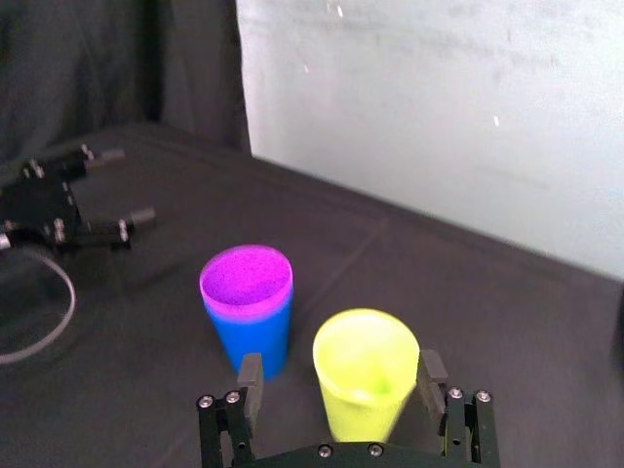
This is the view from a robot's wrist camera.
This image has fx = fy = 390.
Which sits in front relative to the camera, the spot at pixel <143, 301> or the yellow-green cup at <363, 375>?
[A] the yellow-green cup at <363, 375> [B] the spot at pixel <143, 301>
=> A
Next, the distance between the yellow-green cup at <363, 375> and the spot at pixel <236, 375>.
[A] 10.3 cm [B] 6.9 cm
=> A
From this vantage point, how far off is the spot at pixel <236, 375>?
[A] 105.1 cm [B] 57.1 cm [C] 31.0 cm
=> C
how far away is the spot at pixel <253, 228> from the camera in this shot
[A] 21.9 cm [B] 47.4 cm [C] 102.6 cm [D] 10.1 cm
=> B
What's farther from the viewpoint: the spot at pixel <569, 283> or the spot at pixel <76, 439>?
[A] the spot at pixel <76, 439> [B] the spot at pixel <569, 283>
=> B
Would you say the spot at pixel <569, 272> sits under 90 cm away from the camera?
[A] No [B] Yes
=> B
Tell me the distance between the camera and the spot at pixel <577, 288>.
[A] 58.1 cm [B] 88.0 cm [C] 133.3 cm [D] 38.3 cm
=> D
